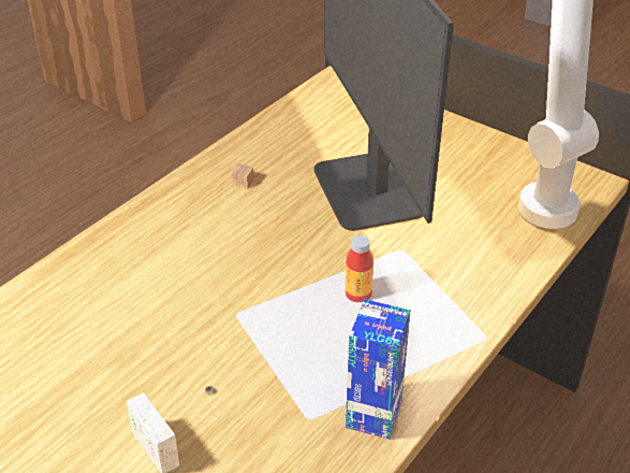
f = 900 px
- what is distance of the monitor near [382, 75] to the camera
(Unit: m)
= 1.54
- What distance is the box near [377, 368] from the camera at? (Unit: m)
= 1.23
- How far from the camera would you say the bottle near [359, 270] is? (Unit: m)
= 1.49
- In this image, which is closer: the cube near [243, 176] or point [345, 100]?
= cube near [243, 176]
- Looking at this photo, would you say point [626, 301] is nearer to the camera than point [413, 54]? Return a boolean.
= False
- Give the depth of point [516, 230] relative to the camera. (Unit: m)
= 1.68
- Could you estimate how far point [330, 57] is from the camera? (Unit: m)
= 1.84
